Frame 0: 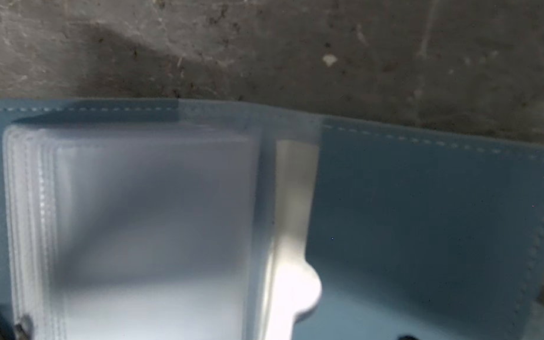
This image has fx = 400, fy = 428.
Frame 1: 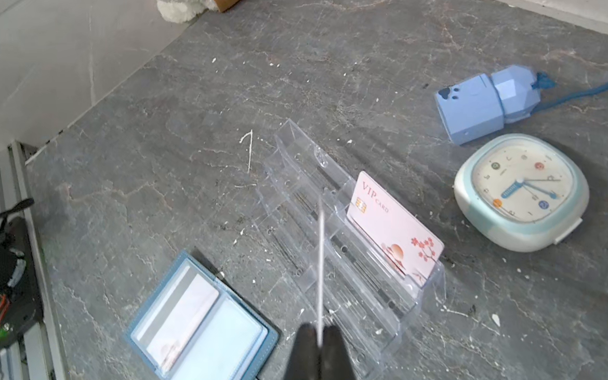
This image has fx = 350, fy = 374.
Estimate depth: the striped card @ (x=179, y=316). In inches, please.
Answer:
16.1 in.
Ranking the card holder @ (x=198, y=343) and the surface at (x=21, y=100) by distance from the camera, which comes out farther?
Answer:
The surface at (x=21, y=100).
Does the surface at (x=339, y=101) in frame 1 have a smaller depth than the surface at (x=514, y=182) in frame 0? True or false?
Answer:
False.
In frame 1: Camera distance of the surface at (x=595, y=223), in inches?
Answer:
12.2 in.
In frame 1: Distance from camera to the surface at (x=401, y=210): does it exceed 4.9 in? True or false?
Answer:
True.
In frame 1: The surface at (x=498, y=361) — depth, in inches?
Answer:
11.7 in.
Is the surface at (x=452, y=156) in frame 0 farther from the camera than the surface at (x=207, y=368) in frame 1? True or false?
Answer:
False.
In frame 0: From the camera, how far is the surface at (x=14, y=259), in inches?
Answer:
3.9 in.
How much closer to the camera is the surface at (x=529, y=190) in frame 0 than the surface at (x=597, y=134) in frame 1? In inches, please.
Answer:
8.9 in.
